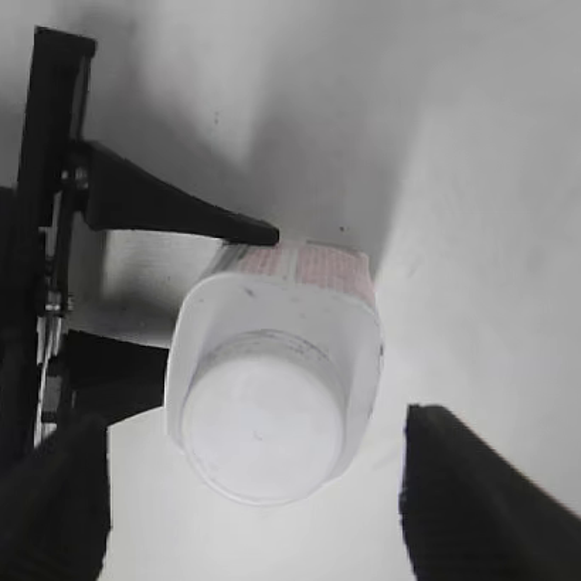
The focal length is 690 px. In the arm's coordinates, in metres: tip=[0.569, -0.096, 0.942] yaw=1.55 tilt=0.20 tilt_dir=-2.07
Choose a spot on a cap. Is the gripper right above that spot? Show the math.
Cap: at (264, 414)
Where the gripper would land: (286, 367)
Gap right in the picture ≈ -0.005 m
Gap up in the picture ≈ -0.010 m
Picture right, in the arm's axes = (cos(yaw), sin(yaw)) = (cos(1.55), sin(1.55)) = (0.021, 1.000)
Picture up, in the arm's axes = (-sin(yaw), cos(yaw)) = (-1.000, 0.021)
Move = gap right × picture right + gap up × picture up = -0.005 × (0.021, 1.000) + (-0.010) × (-1.000, 0.021) = (0.010, -0.005) m
Goal = tip + move = (0.569, -0.096) + (0.010, -0.005) = (0.579, -0.101) m
Length of the move = √(0.010² + (-0.005)²) = 0.011 m
Lined up (within 0.02 m)? 0.011 < 0.02, so yes
